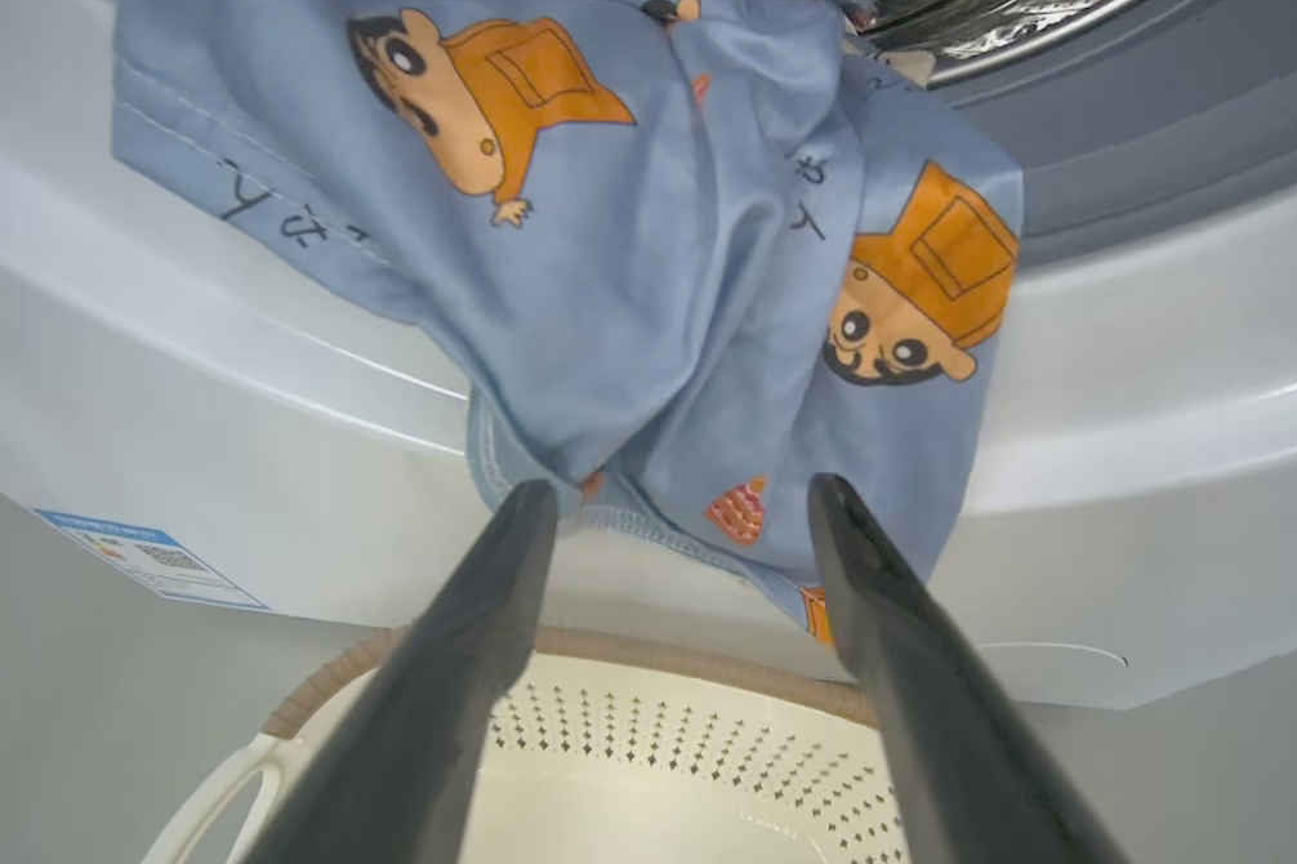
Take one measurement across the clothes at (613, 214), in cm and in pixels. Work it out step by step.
Real size ≈ 17.9 cm
Opposite edges: (117, 20), (994, 364)
Apparent size = √((994 − 117)² + (364 − 20)²) = 942 px
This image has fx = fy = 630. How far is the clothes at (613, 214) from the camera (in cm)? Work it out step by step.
Distance = focal length × real size / apparent size = 630 × 17.9 / 942 = 12.0 cm
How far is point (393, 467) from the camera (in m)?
0.199
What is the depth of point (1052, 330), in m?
0.158
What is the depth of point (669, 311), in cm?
11.3
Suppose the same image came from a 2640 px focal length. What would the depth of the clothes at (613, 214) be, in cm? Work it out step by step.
Distance = focal length × real size / apparent size = 2640 × 17.9 / 942 = 50.2 cm
